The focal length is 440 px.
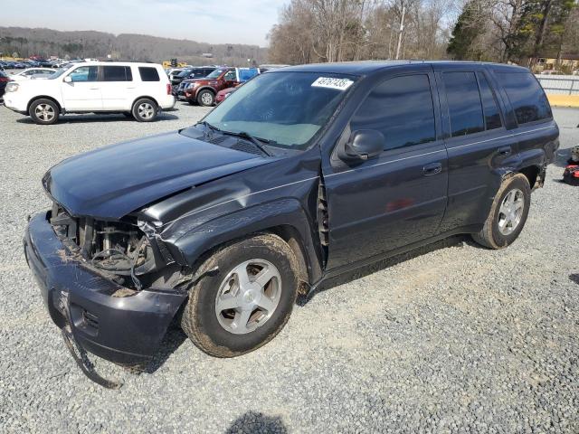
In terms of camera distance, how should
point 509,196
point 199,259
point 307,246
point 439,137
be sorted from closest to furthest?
1. point 199,259
2. point 307,246
3. point 439,137
4. point 509,196

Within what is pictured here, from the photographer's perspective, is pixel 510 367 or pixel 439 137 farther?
pixel 439 137

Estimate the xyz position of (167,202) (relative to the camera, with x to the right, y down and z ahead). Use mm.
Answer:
(-665, -77, 2391)

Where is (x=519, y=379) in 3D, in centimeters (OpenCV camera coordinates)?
(144, 102, 274)

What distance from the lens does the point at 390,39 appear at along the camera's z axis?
4647cm

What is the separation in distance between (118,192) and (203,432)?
142 centimetres

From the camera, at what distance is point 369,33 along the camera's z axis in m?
48.1

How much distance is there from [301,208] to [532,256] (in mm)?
2999

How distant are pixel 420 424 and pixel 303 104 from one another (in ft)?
7.45

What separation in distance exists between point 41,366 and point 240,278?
135 centimetres

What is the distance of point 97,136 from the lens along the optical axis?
11102 mm

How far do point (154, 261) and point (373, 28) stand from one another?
167 feet

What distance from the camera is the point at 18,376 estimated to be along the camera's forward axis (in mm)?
2619

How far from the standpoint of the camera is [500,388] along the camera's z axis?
8.74 feet

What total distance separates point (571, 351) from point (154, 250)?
286cm

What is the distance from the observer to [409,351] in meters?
2.98

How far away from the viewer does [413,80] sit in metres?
3.48

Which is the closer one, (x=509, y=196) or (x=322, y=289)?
(x=322, y=289)

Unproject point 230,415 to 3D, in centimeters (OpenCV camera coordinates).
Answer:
(-33, 110, 242)

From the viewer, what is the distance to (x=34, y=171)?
24.4 ft

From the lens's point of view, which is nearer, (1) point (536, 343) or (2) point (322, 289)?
(1) point (536, 343)

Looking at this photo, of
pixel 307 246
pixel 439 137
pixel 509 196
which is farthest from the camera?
pixel 509 196

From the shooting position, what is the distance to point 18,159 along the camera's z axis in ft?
27.2
